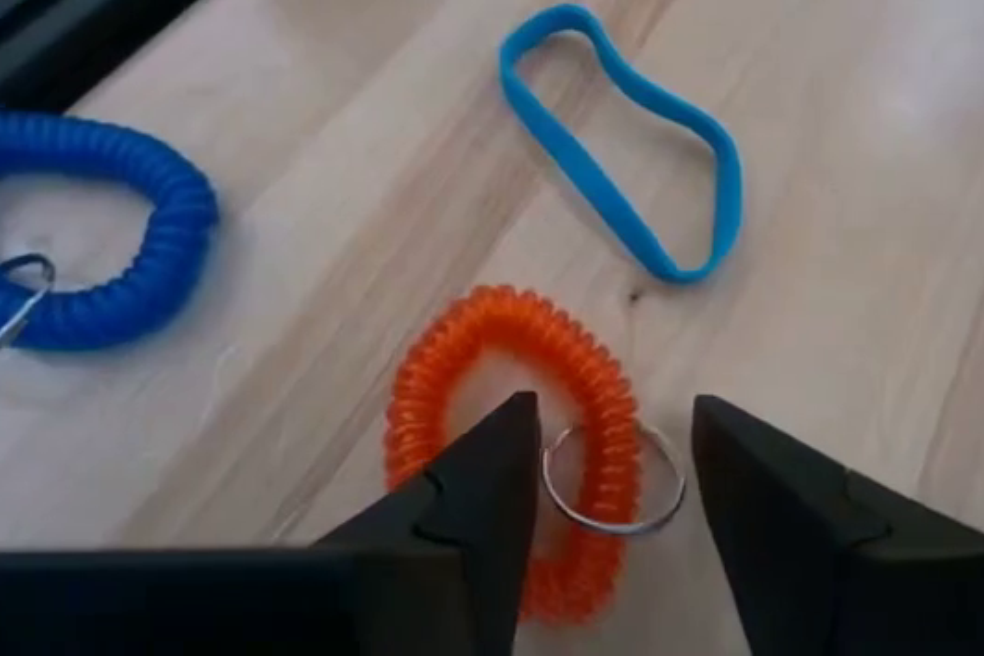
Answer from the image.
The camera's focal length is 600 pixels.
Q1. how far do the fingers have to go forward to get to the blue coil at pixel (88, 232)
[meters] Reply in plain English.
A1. Along the gripper's pointing direction, the blue coil at pixel (88, 232) lies ahead of the fingertips by 0.006 meters.

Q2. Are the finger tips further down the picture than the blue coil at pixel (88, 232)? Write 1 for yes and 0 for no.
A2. 1.

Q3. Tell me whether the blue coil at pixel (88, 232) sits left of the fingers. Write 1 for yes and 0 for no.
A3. 1

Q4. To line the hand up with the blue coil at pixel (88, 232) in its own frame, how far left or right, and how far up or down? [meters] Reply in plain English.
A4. Aligning the claw with the blue coil at pixel (88, 232) in the gripper's own frame takes 0.094 meters left and 0.034 meters up.

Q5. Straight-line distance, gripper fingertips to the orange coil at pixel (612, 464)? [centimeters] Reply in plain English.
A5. The Euclidean distance from the gripper fingertips to the orange coil at pixel (612, 464) is 1.7 centimeters.

